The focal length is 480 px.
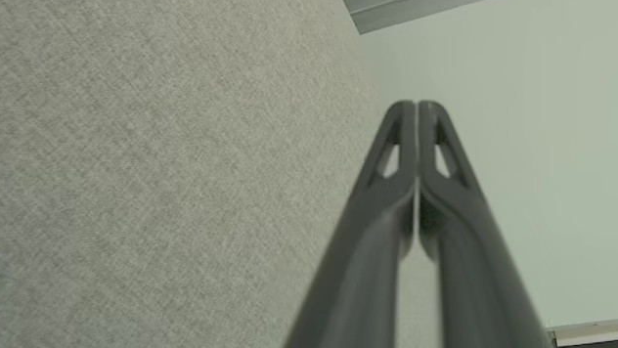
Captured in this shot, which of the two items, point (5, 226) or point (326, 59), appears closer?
point (5, 226)

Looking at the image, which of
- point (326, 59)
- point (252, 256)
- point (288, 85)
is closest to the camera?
point (252, 256)

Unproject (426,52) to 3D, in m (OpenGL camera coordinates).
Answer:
(0.201, 0.208, -0.784)

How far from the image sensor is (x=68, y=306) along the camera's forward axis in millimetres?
184

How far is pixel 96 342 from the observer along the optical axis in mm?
191

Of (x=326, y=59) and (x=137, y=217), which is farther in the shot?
(x=326, y=59)

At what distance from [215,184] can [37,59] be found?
3.69 inches

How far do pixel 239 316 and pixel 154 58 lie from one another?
12.6cm

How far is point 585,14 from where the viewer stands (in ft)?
2.174

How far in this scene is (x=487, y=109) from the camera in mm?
833

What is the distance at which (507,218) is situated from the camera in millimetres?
1010

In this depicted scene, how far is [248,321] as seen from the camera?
25.2cm

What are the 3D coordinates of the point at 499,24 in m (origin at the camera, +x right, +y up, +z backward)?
(0.308, 0.240, -0.714)

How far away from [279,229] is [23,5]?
0.525ft

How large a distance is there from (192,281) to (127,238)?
0.123 ft

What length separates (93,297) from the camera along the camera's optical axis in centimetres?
19.2

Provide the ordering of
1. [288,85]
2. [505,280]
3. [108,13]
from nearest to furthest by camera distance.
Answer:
1. [505,280]
2. [108,13]
3. [288,85]

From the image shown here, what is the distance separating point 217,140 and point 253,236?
5.3 cm

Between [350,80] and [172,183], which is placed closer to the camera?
[172,183]

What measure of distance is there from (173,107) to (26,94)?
0.203ft

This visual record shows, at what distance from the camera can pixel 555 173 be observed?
2.936 ft

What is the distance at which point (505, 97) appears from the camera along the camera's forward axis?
80.5 cm

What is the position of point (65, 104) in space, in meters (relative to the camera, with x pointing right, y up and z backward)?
(-0.087, 0.026, -0.186)
